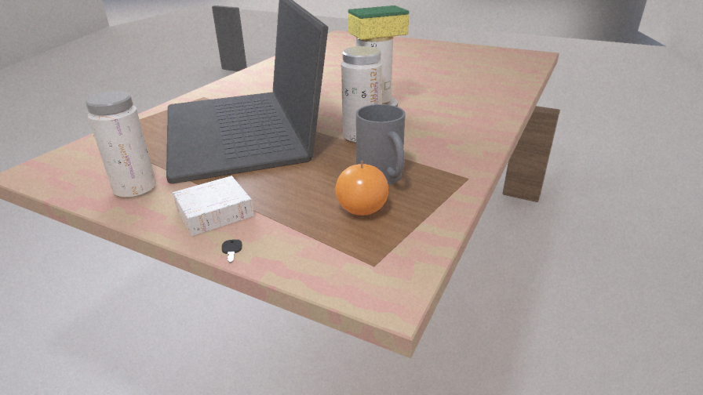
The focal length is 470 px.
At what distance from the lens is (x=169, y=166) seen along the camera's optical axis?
0.73 m

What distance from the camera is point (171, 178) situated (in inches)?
27.45

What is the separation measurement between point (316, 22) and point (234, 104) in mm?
332

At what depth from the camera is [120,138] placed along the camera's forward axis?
0.62m

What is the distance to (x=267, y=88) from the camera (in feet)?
3.53

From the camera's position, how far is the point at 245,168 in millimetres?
726

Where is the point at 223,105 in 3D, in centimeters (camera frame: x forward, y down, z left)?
(94.9, -18.7, 26.0)

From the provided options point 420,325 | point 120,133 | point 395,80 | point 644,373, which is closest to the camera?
point 420,325

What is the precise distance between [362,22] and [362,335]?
53.2 cm

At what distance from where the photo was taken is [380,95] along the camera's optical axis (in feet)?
2.57

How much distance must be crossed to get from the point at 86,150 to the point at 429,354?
101.2cm

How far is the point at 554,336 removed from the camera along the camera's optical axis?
54.58 inches

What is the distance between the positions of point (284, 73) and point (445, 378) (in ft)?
2.96

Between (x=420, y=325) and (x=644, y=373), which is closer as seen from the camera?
(x=420, y=325)

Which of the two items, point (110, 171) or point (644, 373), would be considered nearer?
point (110, 171)

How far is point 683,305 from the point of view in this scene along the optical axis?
4.875 feet

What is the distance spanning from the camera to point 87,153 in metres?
0.80

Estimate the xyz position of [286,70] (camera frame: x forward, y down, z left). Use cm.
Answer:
(87.6, -23.7, 12.1)

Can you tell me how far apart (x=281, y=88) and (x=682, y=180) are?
2.06 m

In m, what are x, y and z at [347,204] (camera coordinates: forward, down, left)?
(0.595, 0.008, 0.004)

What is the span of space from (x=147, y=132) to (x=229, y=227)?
0.38m

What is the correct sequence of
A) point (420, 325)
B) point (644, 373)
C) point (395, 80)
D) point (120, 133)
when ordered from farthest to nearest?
1. point (644, 373)
2. point (395, 80)
3. point (120, 133)
4. point (420, 325)

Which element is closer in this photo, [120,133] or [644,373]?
[120,133]
